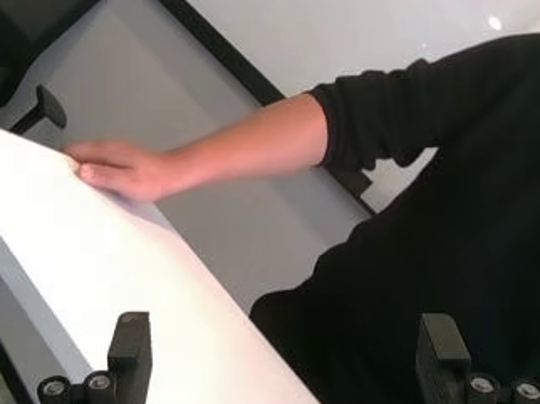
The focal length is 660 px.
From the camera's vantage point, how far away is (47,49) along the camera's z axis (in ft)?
6.425

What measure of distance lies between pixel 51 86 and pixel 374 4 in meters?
0.976

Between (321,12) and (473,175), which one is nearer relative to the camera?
(473,175)

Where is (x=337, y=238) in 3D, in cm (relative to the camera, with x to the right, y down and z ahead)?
(15.3, 8.2, 152.5)

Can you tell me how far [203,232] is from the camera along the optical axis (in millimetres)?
1657

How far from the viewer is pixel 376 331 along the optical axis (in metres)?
0.867

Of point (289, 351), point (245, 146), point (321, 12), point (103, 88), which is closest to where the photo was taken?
point (245, 146)

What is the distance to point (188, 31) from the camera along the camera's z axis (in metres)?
1.777

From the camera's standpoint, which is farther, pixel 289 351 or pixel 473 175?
pixel 289 351

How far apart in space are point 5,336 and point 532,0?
157.4 centimetres

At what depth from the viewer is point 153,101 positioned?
1.780 meters

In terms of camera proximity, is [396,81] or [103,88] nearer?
[396,81]

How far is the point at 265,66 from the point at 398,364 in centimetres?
99.7

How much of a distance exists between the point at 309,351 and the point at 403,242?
21.1 cm

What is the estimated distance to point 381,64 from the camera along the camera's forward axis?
61.21 inches

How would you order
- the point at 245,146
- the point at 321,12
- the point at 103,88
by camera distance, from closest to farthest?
the point at 245,146 → the point at 321,12 → the point at 103,88

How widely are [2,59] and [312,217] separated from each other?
3.368ft

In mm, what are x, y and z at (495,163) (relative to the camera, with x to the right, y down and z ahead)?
(264, -46, 786)

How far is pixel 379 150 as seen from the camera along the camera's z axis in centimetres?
86.5

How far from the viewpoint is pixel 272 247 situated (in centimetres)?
158.2

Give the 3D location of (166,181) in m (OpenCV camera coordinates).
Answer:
(-0.118, -0.023, 0.756)

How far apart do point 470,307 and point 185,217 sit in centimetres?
100.3

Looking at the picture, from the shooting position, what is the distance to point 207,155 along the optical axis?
0.775 m
